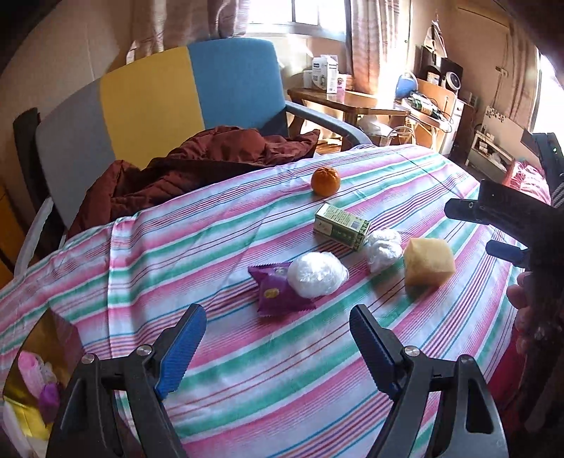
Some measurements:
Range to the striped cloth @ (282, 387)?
16.7 centimetres or so.
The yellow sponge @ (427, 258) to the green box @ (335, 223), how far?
Straight line: 12.8 centimetres.
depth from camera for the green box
26.8 centimetres.
